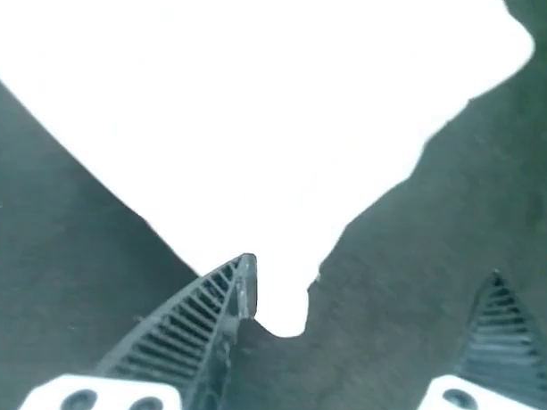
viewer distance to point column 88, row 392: 7.6cm
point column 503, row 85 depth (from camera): 18.1cm
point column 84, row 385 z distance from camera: 7.7cm
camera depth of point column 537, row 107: 17.9cm
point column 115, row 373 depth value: 8.2cm
